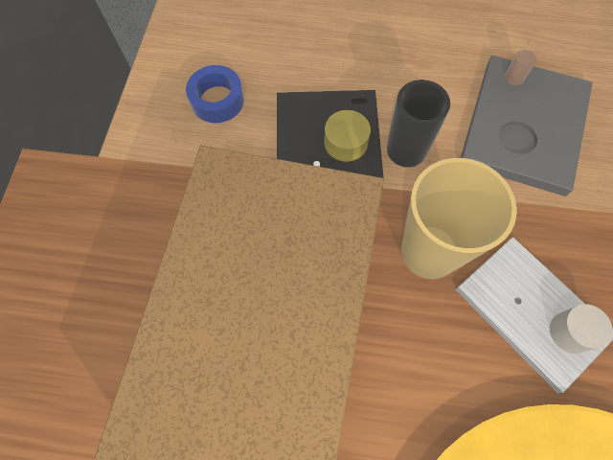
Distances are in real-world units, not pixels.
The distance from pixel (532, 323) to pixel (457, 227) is 8.9 cm.
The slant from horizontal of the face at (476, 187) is 84°.
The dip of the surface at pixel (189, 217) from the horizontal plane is 0°.
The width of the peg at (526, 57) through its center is 1.8 cm.
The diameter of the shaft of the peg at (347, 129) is 3.8 cm.
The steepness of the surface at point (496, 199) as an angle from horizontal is 84°.
